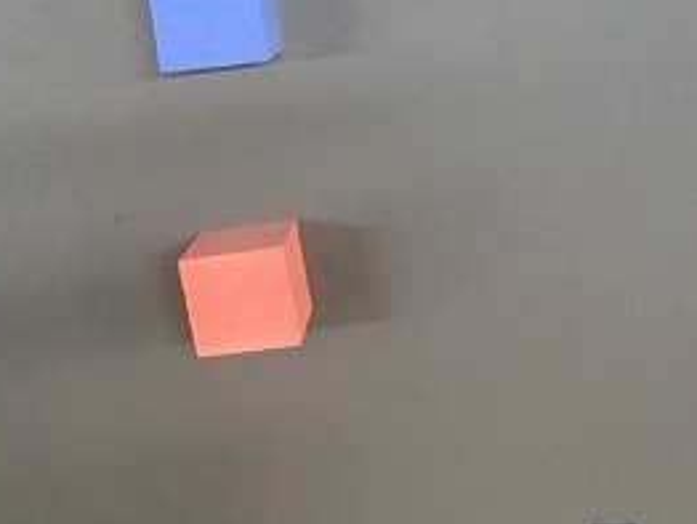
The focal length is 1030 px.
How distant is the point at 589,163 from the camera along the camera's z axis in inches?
24.13

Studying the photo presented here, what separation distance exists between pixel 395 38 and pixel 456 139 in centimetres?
7.1

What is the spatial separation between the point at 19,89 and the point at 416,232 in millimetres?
259

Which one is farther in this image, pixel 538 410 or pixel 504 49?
pixel 538 410

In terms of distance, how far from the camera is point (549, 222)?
626mm

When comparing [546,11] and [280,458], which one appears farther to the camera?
[280,458]

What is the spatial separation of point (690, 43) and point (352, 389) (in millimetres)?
298

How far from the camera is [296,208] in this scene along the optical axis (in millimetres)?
636

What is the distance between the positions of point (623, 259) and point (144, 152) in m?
0.30

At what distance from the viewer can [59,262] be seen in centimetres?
65.9

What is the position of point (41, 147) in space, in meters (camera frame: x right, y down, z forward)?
(-0.190, -0.072, 0.636)

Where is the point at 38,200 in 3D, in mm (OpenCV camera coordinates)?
(-194, -39, 647)

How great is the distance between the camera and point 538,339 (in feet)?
2.13

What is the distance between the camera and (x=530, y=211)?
625 millimetres

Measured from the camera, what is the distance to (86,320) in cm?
67.0

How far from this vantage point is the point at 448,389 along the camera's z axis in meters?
0.67

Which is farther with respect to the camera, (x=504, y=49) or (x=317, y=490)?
(x=317, y=490)

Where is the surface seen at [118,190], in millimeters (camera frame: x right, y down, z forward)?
(-143, -46, 641)

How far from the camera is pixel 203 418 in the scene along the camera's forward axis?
686 mm

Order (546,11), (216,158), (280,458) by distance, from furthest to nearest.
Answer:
1. (280,458)
2. (216,158)
3. (546,11)

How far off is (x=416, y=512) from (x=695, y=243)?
0.826ft

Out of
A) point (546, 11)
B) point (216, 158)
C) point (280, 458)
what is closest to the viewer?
point (546, 11)

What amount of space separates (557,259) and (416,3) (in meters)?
0.18
